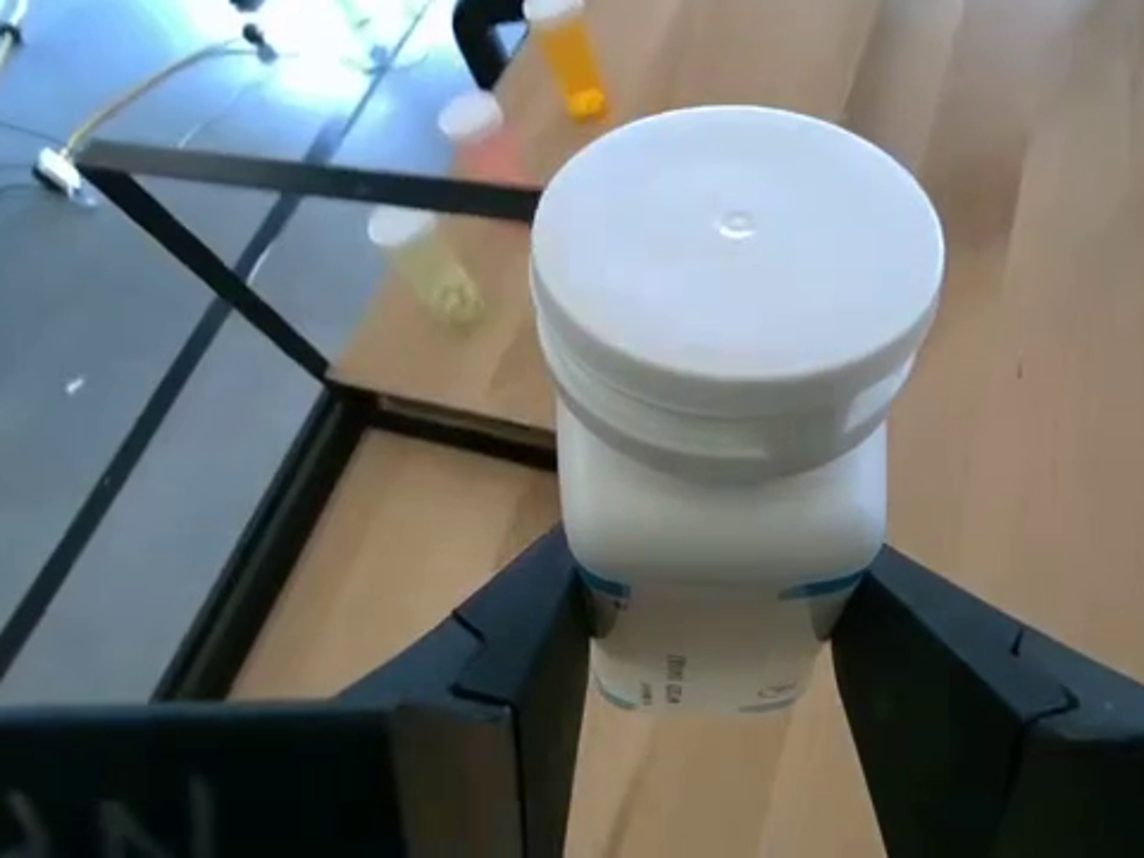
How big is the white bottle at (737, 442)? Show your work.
Physical size: about 7.8 cm
Endpoints: (737, 108), (737, 711)
Size in the image = 711 - 108 = 603 px
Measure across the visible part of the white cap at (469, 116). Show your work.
Physical size: about 2.8 cm
Endpoints: (441, 131), (499, 102)
Size in the image = sqrt((499 - 441)^2 + (131 - 102)^2) = 65 px
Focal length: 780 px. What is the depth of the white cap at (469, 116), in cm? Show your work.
Distance = focal length * physical size / size in the image = 780 * 2.8 / 65 = 33.6 cm
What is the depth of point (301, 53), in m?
2.152
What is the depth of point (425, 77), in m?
1.979
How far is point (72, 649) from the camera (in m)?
1.321
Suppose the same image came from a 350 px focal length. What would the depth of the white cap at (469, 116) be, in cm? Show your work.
Distance = focal length * physical size / size in the image = 350 * 2.8 / 65 = 15.1 cm
